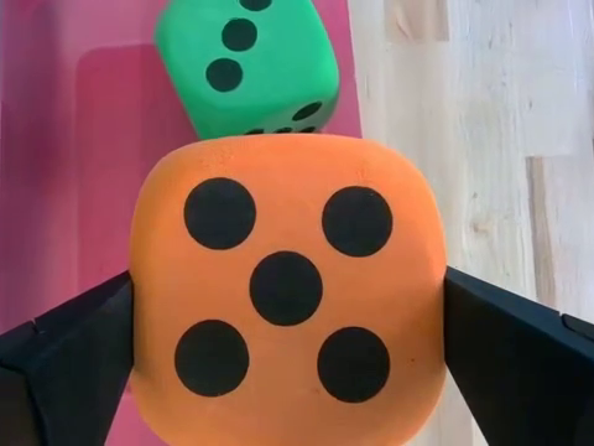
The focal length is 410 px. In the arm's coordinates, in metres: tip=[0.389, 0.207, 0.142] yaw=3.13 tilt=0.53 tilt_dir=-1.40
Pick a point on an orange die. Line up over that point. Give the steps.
Orange die: pixel (286, 288)
Spot straight below the gripper: (294, 290)
Error right in the image ≈ -0.002 m
Error up in the image ≈ 0.001 m
Image right, in the arm's axes = (cos(yaw), sin(yaw)) = (cos(3.13), sin(3.13)) = (-1.000, 0.012)
Image up, in the arm's axes = (-sin(yaw), cos(yaw)) = (-0.012, -1.000)
Move = error right × image right + error up × image up = -0.002 × (-1.000, 0.012) + 0.001 × (-0.012, -1.000) = (0.002, -0.001) m
Goal = tip + move = (0.389, 0.207) + (0.002, -0.001) = (0.391, 0.206) m
Distance to move = √(0.002² + (-0.001)²) = 0.002 m
Lined up before the move (within 0.02 m)? 0.002 < 0.02, so yes
